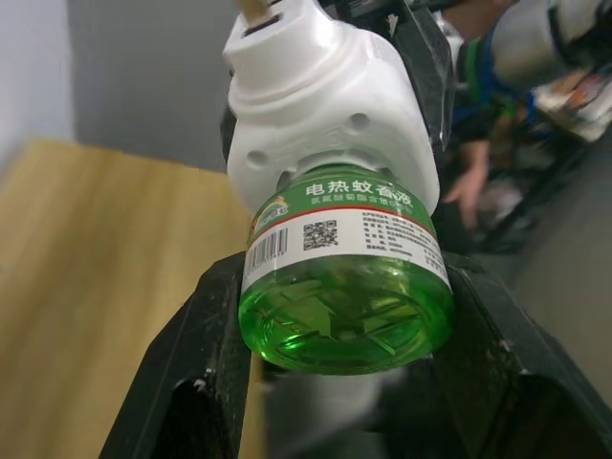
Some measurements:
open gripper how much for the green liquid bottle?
Approximately 1.5 inches
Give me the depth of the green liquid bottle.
Approximately 2.5 inches
